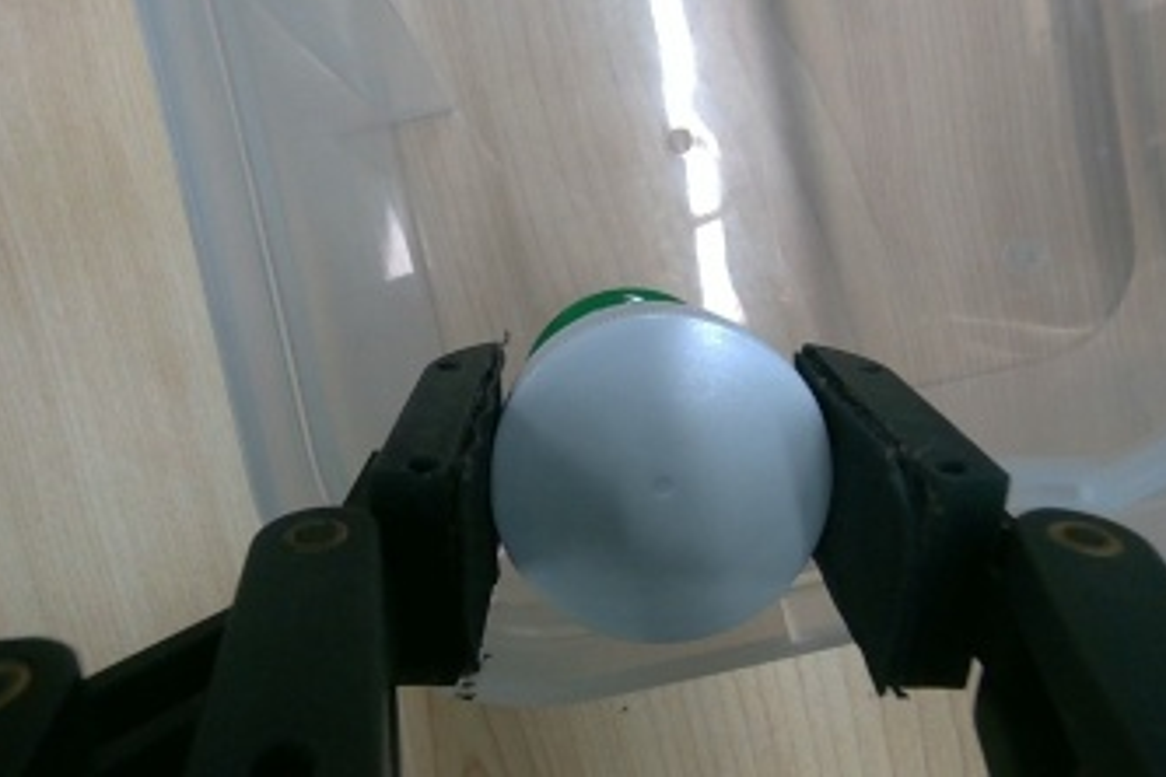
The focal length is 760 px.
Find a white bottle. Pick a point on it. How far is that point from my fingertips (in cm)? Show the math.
Where the fingertips would meet: at (643, 400), depth ≈ 11.2 cm
White bottle: at (656, 470), depth ≈ 8.6 cm
Forward = object depth - fingertip depth = 8.6 - 11.2 = -2.6 cm
Right of the fingertips ≈ -0.1 cm
Down from the fingertips ≈ 0.6 cm
Straight-line distance = sqrt(forward^2 + right^2 + down^2) = sqrt((-2.6)^2 + (-0.1)^2 + 0.6^2) = 2.7 cm
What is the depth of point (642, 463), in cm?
8.6
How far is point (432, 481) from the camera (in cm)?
7.2
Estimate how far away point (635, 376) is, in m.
0.085
